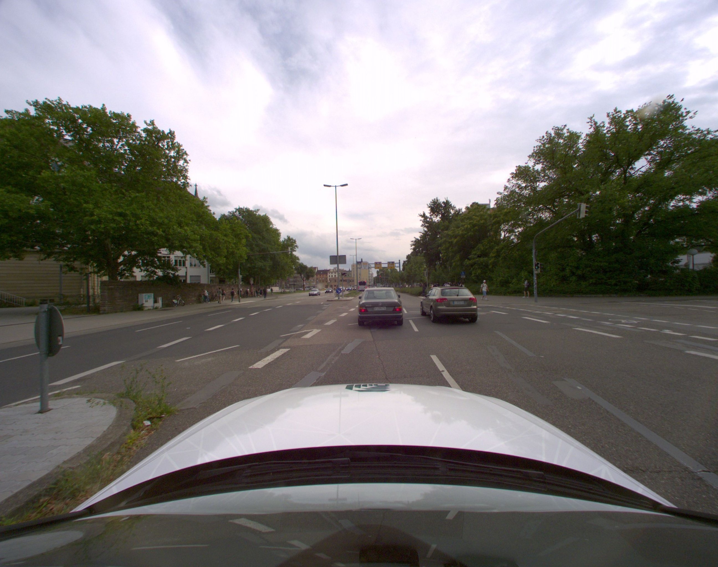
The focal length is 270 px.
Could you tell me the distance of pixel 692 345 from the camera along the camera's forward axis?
6.47 m

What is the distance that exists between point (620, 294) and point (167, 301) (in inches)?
1589

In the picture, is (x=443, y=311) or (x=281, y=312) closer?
(x=443, y=311)

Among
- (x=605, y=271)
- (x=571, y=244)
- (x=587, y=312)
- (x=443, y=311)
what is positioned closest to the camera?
(x=443, y=311)

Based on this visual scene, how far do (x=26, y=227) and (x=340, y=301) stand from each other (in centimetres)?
2159

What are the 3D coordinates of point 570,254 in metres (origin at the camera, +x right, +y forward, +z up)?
(22.24, 28.94, 2.97)

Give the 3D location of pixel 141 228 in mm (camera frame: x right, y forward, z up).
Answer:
(-15374, 18594, 3649)

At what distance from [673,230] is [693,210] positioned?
7.09 feet

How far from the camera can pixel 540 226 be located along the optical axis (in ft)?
99.3

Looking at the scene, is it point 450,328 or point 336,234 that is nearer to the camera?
point 450,328

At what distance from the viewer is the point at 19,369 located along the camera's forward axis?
5677mm

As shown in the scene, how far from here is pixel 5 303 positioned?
26476mm

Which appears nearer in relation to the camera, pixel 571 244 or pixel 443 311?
pixel 443 311

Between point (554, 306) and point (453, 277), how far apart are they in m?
27.0

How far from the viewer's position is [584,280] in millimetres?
24511

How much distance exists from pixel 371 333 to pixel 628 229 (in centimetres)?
2776

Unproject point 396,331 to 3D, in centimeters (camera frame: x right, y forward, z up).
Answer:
(107, 878, -160)

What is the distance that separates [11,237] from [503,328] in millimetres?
27272

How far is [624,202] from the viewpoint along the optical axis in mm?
19581

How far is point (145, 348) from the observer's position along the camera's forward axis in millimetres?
7301

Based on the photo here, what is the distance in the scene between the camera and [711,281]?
878 inches

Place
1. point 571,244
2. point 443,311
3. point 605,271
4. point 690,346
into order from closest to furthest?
point 690,346
point 443,311
point 605,271
point 571,244

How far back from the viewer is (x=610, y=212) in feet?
70.4
